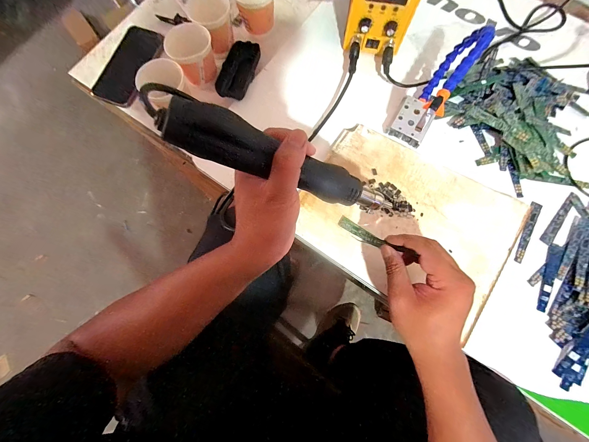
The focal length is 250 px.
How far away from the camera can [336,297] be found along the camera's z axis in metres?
1.04

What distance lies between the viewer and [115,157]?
1.31m

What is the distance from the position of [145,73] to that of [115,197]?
1276mm

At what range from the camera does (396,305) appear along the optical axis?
10.59 inches

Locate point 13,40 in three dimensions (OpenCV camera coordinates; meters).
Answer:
(-1.615, -1.037, 1.450)

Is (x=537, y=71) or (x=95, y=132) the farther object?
(x=95, y=132)

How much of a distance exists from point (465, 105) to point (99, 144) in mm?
1544

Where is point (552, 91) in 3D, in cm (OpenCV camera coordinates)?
(41.8, -21.0, 40.9)

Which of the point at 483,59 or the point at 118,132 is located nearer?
the point at 483,59

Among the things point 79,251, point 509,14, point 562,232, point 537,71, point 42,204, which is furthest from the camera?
point 79,251

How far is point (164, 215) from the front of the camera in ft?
3.65

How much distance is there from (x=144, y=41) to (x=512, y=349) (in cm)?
81.0

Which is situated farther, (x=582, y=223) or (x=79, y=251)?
(x=79, y=251)

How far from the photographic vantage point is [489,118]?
39.7cm

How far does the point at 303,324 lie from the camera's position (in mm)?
1000

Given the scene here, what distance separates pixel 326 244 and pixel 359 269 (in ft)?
0.19

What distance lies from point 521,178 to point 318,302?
0.79 meters

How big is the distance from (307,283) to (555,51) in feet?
2.94

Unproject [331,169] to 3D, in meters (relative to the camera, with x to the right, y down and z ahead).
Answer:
(0.038, -0.052, 0.258)

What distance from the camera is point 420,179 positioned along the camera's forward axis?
387mm

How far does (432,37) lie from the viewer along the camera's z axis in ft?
1.50

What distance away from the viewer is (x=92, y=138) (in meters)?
1.26

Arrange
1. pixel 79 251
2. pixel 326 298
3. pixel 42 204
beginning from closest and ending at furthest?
pixel 326 298 < pixel 42 204 < pixel 79 251
